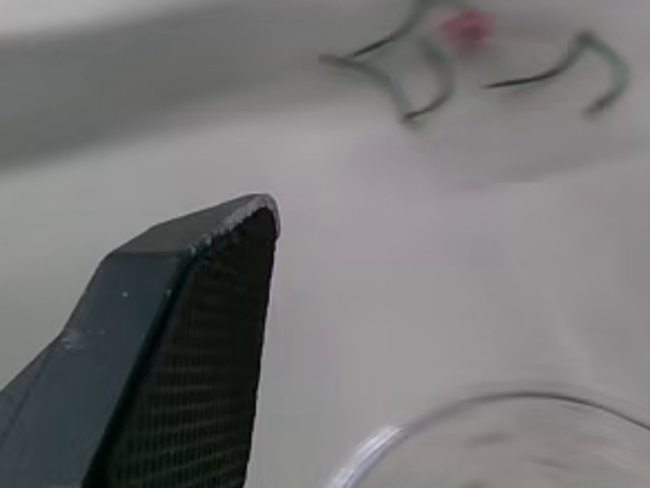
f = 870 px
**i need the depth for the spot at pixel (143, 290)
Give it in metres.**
roughly 0.074 metres

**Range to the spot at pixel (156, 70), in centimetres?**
roughly 35.1 centimetres

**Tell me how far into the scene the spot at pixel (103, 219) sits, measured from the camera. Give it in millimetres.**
roughly 310 millimetres

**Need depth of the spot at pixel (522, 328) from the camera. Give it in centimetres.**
roughly 25.6 centimetres

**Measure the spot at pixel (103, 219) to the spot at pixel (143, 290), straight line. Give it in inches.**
roughly 9.6 inches

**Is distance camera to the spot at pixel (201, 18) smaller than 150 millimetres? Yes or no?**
no

